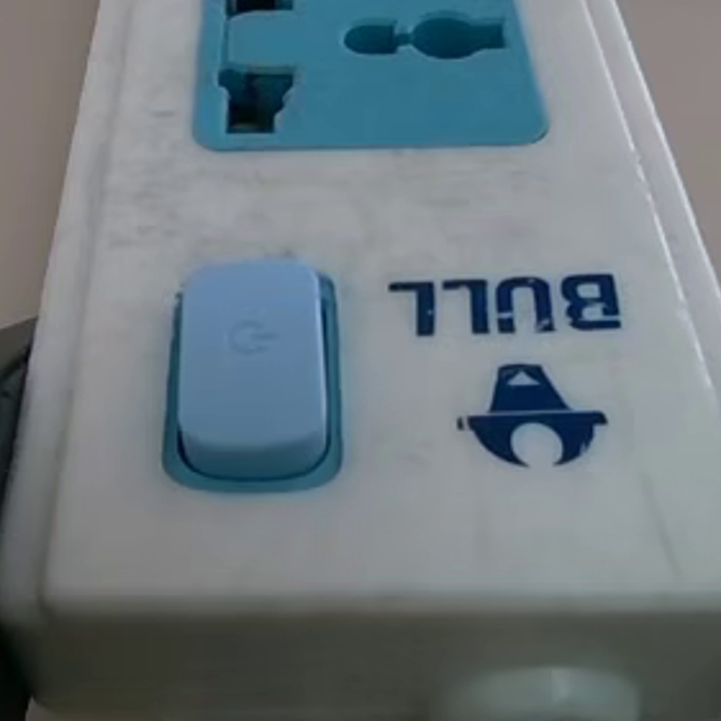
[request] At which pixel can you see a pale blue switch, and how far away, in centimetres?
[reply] (252, 378), 7.1 cm
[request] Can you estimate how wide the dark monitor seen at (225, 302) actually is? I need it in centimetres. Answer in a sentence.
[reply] I can't tell, because I don't see any dark monitor.
